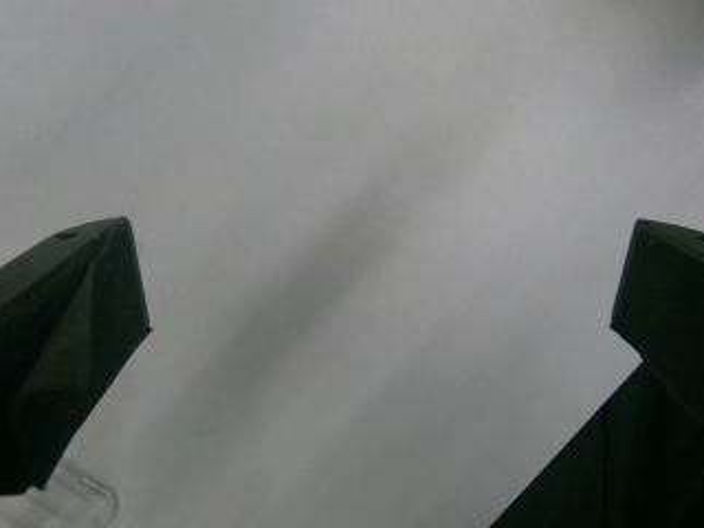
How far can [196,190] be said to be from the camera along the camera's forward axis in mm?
163

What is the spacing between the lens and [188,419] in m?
0.173

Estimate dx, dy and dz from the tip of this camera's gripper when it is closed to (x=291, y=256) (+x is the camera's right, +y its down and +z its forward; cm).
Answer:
(-2.8, 0.2, 6.3)

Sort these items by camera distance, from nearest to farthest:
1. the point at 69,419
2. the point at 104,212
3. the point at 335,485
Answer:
the point at 69,419 < the point at 104,212 < the point at 335,485

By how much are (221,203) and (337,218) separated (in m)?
0.041

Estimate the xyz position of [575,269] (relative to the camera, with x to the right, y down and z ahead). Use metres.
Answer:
(0.087, 0.002, 0.185)

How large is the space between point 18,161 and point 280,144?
0.084 metres

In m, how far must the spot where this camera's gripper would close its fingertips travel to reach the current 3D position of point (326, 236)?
0.066

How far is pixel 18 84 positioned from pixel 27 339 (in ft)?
0.427

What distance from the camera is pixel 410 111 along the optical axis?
0.169 m

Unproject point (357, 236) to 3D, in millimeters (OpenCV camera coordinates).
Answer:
(2, -10, 173)

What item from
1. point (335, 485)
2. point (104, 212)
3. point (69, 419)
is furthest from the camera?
point (335, 485)

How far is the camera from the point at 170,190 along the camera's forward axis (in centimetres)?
16.2

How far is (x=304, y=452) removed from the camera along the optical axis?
18.0 cm

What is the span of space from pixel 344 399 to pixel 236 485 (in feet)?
0.169

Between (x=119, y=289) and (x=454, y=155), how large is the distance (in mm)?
127

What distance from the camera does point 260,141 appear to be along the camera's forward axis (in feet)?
0.538

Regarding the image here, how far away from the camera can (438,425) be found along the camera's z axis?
0.186 meters

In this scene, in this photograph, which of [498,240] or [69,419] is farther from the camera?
[498,240]

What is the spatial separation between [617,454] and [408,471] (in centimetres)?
9.1

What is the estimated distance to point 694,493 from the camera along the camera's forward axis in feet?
0.679

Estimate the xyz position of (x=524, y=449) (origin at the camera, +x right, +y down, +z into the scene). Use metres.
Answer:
(0.070, 0.076, 0.192)

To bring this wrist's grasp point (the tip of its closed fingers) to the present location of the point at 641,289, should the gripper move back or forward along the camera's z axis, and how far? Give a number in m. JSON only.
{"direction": "back", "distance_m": 0.022}

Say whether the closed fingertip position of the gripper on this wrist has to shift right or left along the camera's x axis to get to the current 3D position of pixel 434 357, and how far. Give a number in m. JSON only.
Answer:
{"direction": "right", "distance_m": 0.025}

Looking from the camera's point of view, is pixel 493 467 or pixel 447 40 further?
pixel 493 467

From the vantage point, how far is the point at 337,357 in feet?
0.582
